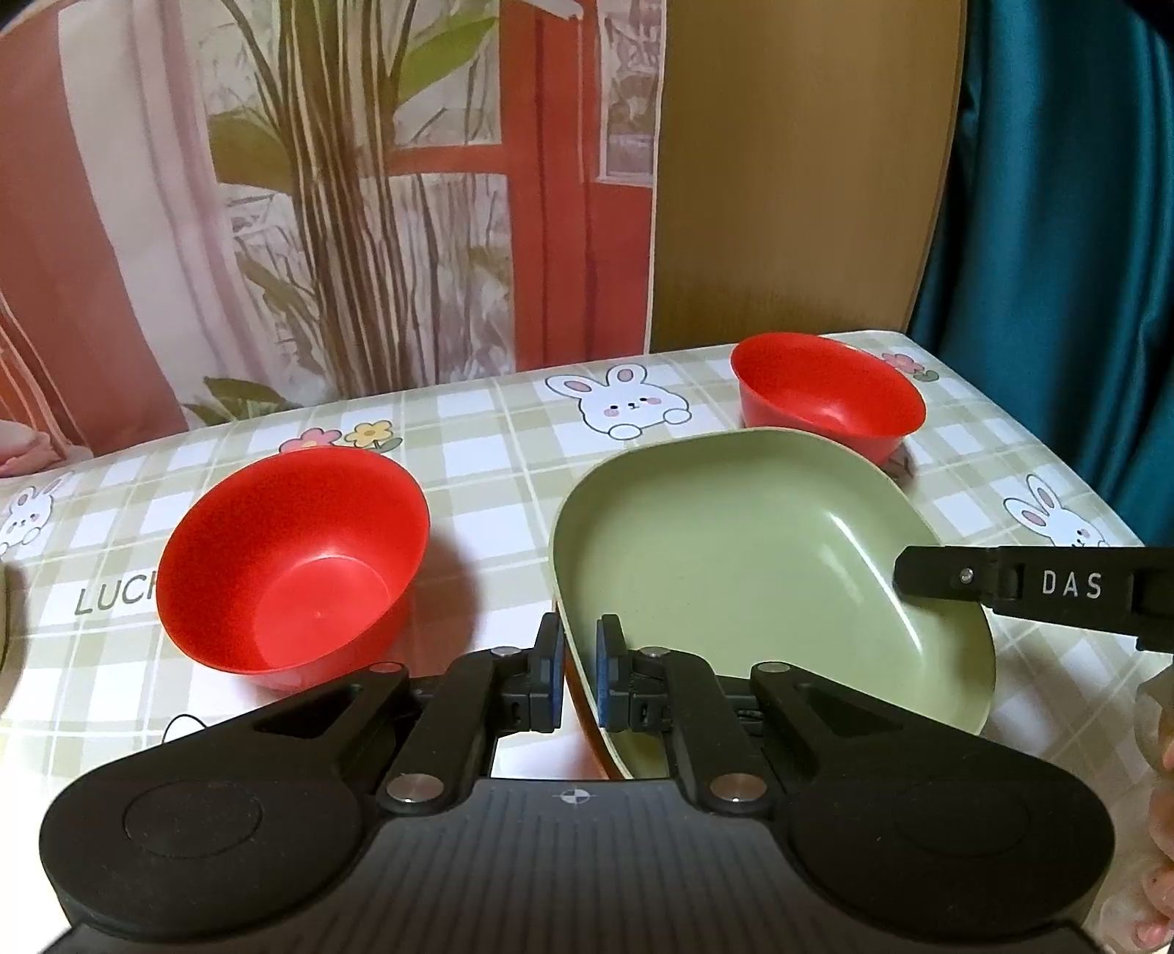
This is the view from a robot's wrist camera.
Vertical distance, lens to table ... 7.5 inches.
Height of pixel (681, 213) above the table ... 4.0 inches.
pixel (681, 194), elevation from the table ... 4.6 inches.
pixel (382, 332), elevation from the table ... 1.1 inches.
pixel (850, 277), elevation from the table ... 1.8 inches.
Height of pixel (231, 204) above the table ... 6.1 inches.
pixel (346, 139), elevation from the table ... 7.0 inches.
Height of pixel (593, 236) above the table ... 3.5 inches.
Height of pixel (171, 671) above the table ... 0.0 inches.
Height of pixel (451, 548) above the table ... 0.0 inches.
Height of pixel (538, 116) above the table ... 7.0 inches.
